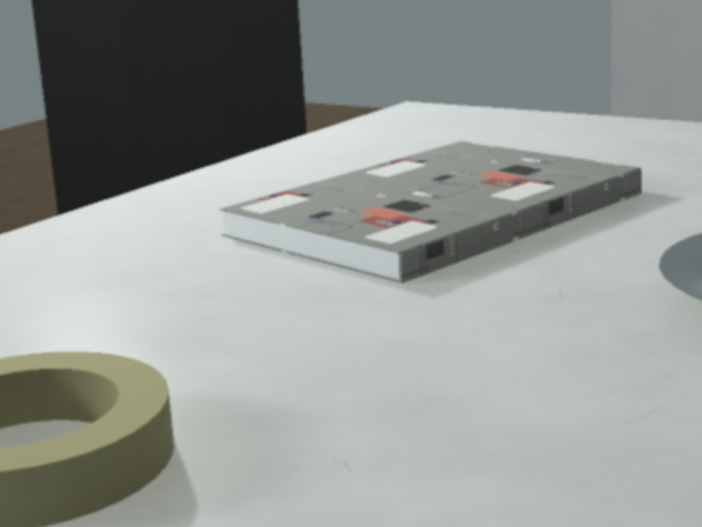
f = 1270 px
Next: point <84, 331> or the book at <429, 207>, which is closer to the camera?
point <84, 331>

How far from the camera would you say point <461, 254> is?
724 mm

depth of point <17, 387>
538 mm

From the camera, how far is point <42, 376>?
538 mm

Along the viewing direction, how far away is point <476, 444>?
500 mm

